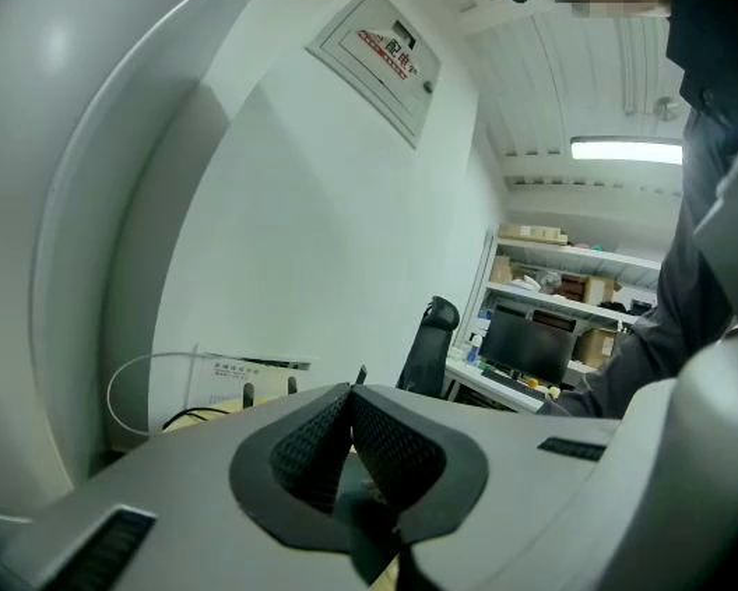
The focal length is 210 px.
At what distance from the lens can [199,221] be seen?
1.083 feet

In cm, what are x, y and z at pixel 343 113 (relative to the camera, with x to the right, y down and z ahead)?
(-6.5, -49.8, 45.7)

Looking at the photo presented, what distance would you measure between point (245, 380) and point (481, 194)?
214.4 centimetres

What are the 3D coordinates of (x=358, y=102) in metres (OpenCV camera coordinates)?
(-0.022, -0.563, 0.475)

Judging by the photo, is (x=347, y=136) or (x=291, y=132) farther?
(x=347, y=136)

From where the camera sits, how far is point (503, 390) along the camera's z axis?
1.118m

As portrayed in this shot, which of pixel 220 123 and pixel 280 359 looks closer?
pixel 220 123

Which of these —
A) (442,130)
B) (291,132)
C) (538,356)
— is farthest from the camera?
(538,356)

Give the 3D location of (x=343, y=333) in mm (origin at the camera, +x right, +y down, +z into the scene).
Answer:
(-81, 120, 660)

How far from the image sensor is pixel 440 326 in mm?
1208

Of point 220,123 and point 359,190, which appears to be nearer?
point 220,123

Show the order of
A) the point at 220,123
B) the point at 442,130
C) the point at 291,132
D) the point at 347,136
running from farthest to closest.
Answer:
1. the point at 442,130
2. the point at 347,136
3. the point at 291,132
4. the point at 220,123

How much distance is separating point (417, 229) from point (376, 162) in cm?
30.2

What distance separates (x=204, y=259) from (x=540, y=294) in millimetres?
2177

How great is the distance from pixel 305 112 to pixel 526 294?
6.640 ft

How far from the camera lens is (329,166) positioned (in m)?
0.482

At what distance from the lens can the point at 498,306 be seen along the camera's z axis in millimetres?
2261

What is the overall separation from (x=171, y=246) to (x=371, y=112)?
2.129 ft

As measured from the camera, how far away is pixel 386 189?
0.628m

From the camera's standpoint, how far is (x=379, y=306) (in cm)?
74.0

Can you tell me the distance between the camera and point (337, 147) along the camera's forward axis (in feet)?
1.573

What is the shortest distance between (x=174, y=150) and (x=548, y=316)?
3300 mm

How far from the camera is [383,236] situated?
0.670 meters
